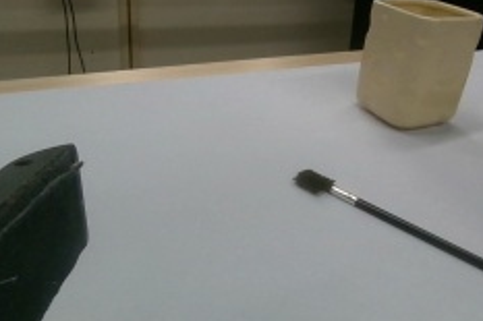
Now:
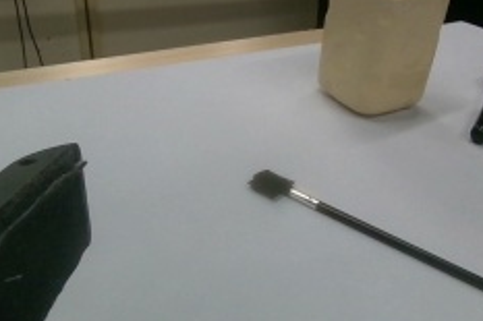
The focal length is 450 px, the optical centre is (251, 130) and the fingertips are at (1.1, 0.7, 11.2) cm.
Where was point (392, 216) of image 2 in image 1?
[426, 215]
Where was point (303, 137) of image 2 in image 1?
[342, 144]
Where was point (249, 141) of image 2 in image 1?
[290, 146]
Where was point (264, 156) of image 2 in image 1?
[305, 158]
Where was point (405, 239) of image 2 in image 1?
[437, 235]
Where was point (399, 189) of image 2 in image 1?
[432, 193]
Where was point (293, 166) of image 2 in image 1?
[333, 168]
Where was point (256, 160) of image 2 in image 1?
[298, 161]
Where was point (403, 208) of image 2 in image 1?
[436, 209]
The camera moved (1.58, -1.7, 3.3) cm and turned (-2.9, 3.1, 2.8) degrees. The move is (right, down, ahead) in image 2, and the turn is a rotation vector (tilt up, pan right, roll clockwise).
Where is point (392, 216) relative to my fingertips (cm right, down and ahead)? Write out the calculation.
Same point in image 1: (426, 215)
Lens distortion: small
Corrected for the turn = (426, 215) rotated by (2.9, -3.1, -2.8) degrees = (401, 182)
Shift in y = 182 - 216 = -34 px
Pixels from centre = 182 - 130 = 52 px
Depth = (focal length * move down - pixels from centre * move ahead) / shift = (450 * (-1.7) - 52 * 3.3) / (-34) = (-765 - 171.6) / (-34) = -936.6 / (-34) = 27.5 cm
Right of the camera = (x - centre x) * depth / focal length = (392 - 251) * 27.5 / 450 = 8.6 cm
Down from the camera = (y - centre y) * depth / focal length = (216 - 130) * 27.5 / 450 = 5.3 cm
From the fingertips = (right, down, depth) - fingertips = (8.6, 5.3, 27.5) - (1.1, 0.7, 11.2) = (7.5, 4.6, 16.3) cm
Would closing now pinch that exact spot? no
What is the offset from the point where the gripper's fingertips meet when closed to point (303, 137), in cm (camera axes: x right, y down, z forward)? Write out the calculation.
Same point in image 1: (342, 144)
Lens distortion: small
Corrected for the turn = (342, 144) rotated by (2.9, -3.1, -2.8) degrees = (317, 117)
Shift in y = 117 - 137 = -20 px
Pixels from centre = 117 - 130 = -13 px
Depth = (focal length * move down - pixels from centre * move ahead) / shift = (450 * (-1.7) - (-13) * 3.3) / (-20) = (-765 - (-42.9)) / (-20) = -722.1 / (-20) = 36.1 cm
Right of the camera = (x - centre x) * depth / focal length = (303 - 251) * 36.1 / 450 = 4.2 cm
Down from the camera = (y - centre y) * depth / focal length = (137 - 130) * 36.1 / 450 = 0.6 cm
From the fingertips = (right, down, depth) - fingertips = (4.2, 0.6, 36.1) - (1.1, 0.7, 11.2) = (3.1, -0.1, 24.9) cm
Would closing now pinch that exact spot? no
